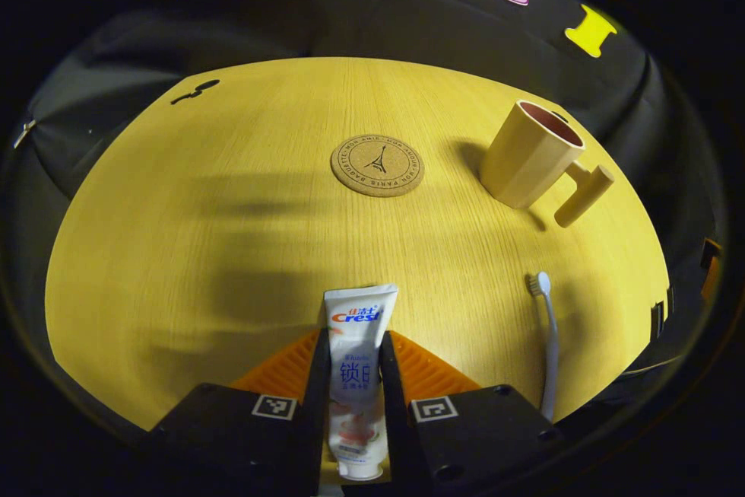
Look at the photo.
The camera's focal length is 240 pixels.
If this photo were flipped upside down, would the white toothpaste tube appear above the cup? Yes.
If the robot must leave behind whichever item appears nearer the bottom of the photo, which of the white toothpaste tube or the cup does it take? The cup.
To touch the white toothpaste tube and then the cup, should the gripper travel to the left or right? Right.
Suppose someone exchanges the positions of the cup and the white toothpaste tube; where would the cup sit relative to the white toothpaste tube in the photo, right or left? Left.
